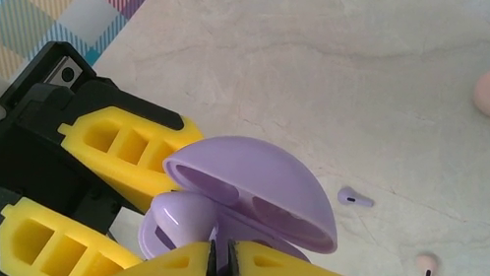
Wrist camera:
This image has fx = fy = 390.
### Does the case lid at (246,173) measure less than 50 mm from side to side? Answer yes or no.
Yes.

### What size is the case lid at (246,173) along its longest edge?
39 mm.

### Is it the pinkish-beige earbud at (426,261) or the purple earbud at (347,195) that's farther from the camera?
The purple earbud.

